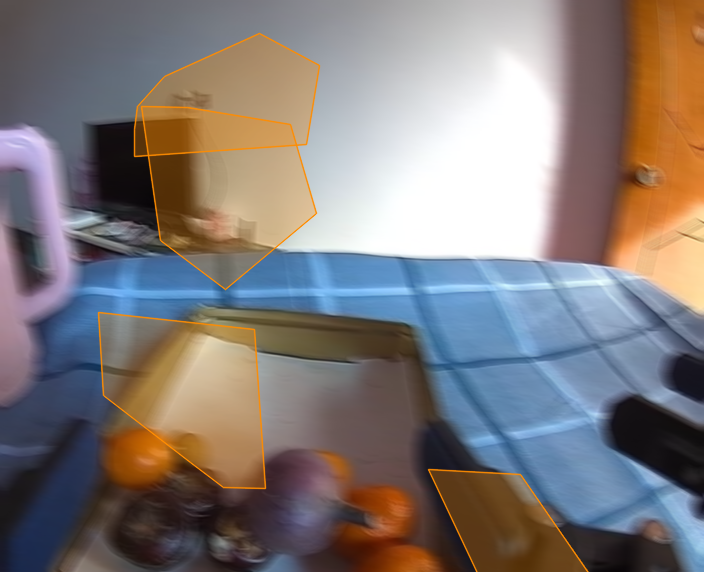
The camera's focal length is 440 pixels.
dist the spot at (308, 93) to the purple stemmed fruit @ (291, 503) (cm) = 157.1
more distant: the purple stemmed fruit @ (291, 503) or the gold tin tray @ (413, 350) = gold tin tray
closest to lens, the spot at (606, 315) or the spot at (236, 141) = spot at (606, 315)
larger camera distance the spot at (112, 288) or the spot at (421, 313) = spot at (421, 313)
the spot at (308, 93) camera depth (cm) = 151.0
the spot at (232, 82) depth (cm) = 162.8
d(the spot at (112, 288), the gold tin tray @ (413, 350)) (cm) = 30.4
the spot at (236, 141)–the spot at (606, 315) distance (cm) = 158.0
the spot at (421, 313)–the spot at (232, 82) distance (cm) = 155.8
